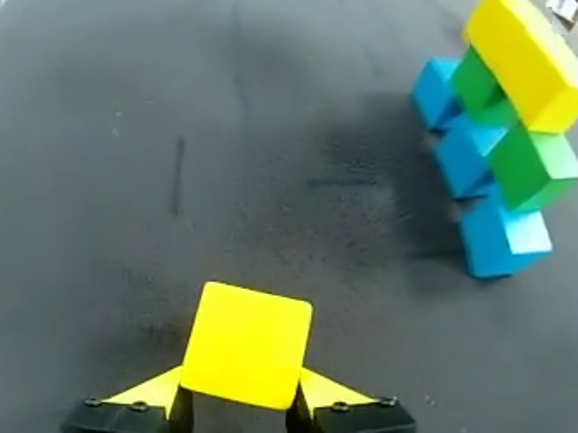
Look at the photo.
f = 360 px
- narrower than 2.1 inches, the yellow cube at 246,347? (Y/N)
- Y.
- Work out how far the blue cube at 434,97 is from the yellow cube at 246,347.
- The distance is about 6.6 inches.
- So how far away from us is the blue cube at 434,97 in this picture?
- Approximately 6.7 inches.
